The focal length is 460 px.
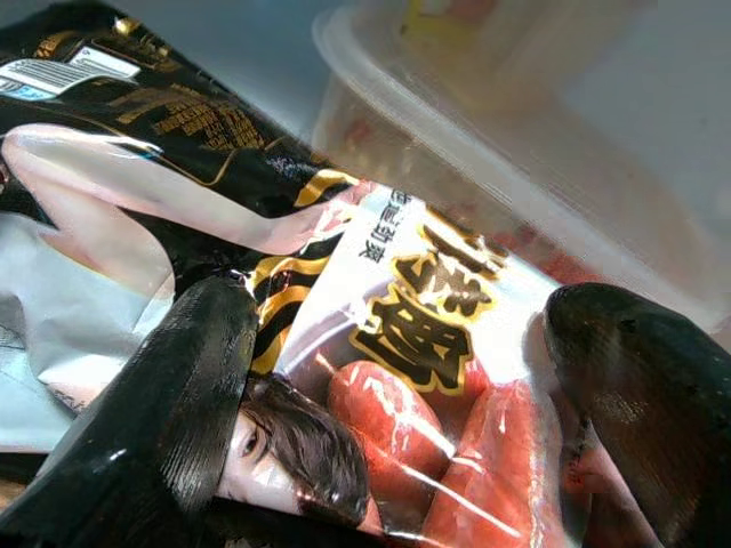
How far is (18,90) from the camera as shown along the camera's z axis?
0.313ft

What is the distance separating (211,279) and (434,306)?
5.0 centimetres

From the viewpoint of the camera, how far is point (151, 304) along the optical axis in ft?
0.317

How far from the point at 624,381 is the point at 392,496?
4.4 centimetres

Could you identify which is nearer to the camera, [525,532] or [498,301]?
[525,532]

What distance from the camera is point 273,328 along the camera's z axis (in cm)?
10.0

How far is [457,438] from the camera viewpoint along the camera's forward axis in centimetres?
9.0

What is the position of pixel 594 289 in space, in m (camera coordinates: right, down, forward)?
(0.047, 0.004, 0.094)

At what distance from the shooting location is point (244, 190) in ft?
0.348

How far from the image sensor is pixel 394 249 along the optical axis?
0.112 metres

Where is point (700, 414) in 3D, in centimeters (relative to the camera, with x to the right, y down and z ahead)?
(4.5, 1.9, 6.1)

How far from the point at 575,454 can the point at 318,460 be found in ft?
0.167

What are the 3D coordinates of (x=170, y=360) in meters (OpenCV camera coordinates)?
(-0.028, 0.013, 0.065)

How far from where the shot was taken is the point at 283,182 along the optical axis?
112 millimetres

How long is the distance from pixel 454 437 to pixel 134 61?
123mm

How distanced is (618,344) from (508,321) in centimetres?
3.3

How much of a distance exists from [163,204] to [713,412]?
0.101 metres

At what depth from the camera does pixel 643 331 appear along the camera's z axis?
0.074 m

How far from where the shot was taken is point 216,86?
132 millimetres

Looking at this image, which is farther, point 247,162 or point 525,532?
point 247,162
